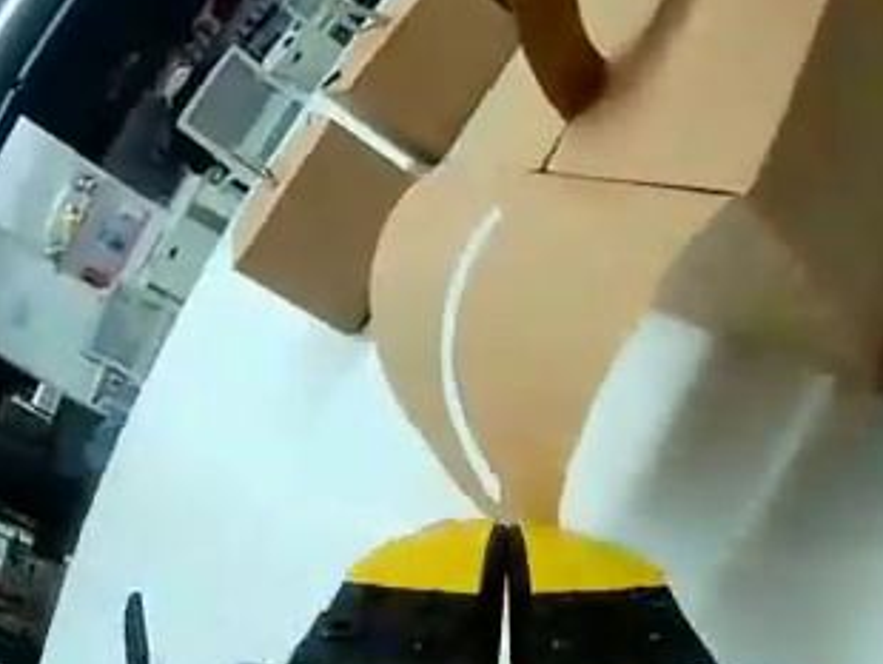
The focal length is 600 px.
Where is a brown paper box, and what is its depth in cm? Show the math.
Pixel: (309, 226)
Edge pixels: (286, 296), (371, 148)
Size in the image = √((371 − 286)² + (296 − 148)²) = 171 px
True size ≈ 9.4 cm
Depth = focal length × true size / size in the image = 600 × 9.4 / 171 = 33.0 cm
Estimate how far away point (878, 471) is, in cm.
10.8
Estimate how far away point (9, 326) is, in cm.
387.1
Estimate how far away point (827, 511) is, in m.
0.11
